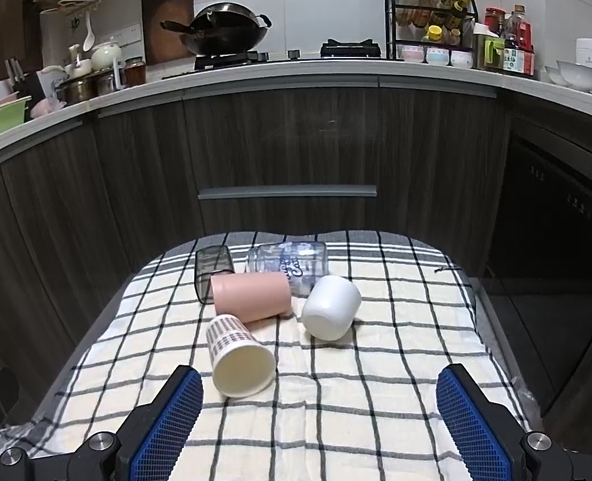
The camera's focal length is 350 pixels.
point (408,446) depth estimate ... 29.5 centimeters
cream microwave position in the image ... cream microwave not visible
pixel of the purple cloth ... can't see any purple cloth
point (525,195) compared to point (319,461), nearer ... point (319,461)
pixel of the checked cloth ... (343,454)
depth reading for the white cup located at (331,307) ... 42.0 centimeters
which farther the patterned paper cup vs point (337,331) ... point (337,331)
